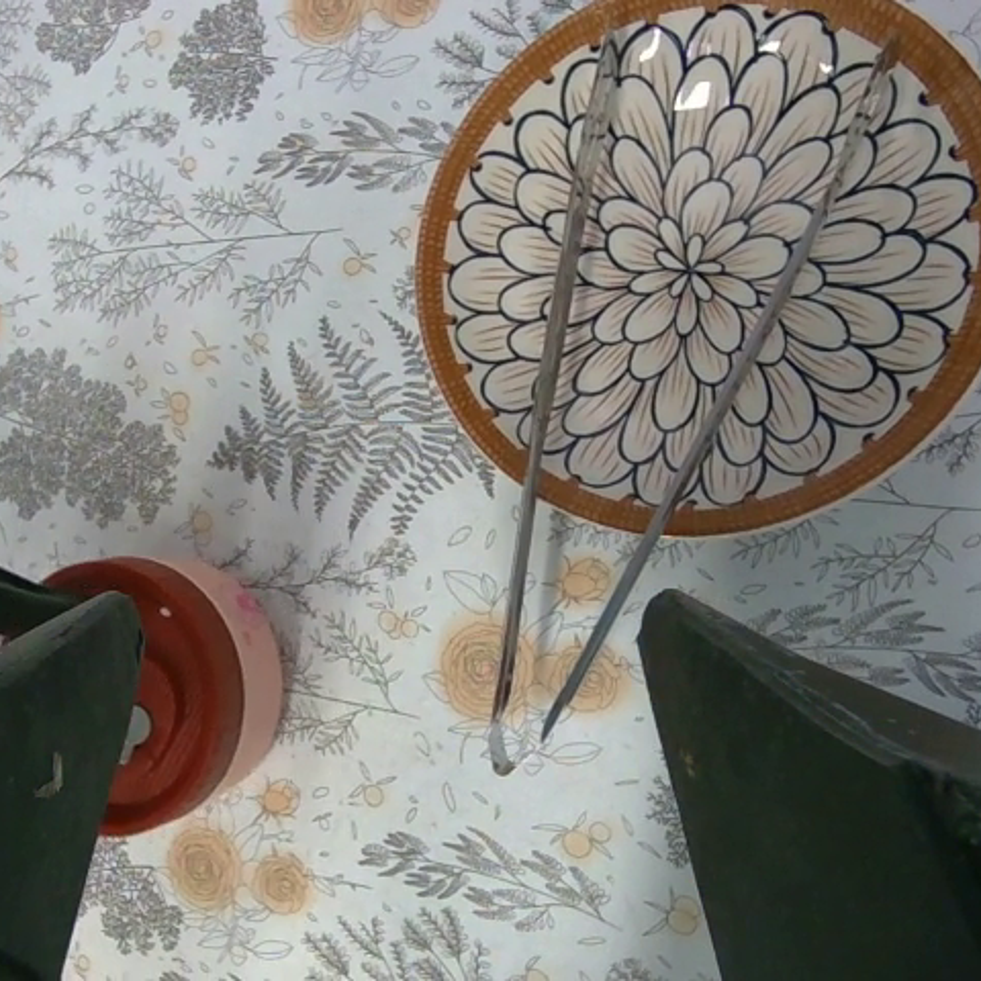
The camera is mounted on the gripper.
**Question:** For alignment with the red lid, what lateral step should the arm take?
**Answer:** 8.0 cm left

**Question:** How far is the patterned dish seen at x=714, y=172 laterally from where the fingertips are?
**Answer:** 12.3 cm right

**Question:** How far off is the patterned dish from whoever took this picture?
**Answer:** around 33.7 cm

**Question:** how far forward must the claw go to be level with the red lid
**Answer:** around 9.3 cm

